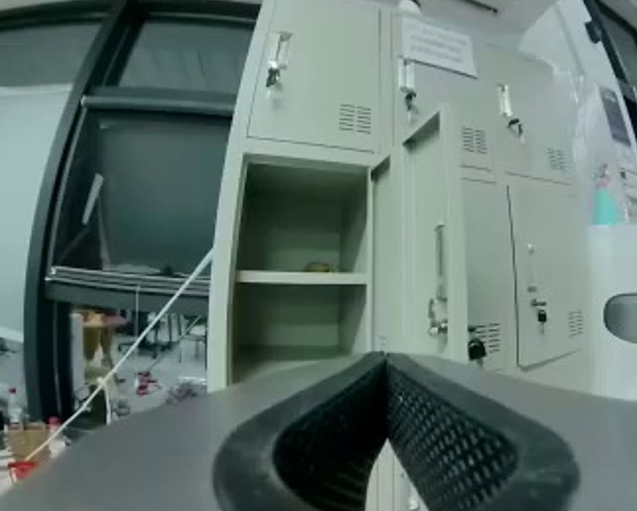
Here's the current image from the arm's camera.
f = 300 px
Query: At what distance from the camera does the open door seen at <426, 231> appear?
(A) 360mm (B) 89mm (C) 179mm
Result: A
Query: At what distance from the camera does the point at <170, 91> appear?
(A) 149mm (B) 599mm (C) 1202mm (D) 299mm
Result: C
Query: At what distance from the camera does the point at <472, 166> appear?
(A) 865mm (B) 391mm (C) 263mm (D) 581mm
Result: D
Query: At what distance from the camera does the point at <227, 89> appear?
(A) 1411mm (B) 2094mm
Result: A
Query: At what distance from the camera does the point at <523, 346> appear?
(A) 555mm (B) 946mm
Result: A
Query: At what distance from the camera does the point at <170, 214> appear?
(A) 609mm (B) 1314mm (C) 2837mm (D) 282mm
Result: B
